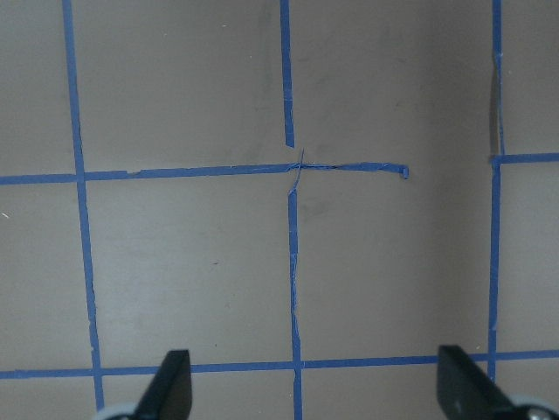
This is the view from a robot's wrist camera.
1. Where along the depth axis is the spot at (247, 144), counting from the camera?
Approximately 18.3 inches.
2. So how far away from us is the spot at (100, 290) in this picture?
Approximately 19.0 inches.
3. Distance from camera to the spot at (167, 325): does it exceed 30 inches? Reply YES or NO.
NO.
4. What's the distance to the spot at (135, 293) from the camera position?
Approximately 19.0 inches.
5. What depth would a depth sensor at the camera report for the spot at (437, 108)?
Approximately 18.2 inches.
6. Find the depth of the spot at (417, 142).
Approximately 18.3 inches.
7. Range to the spot at (309, 206)?
Approximately 18.6 inches.
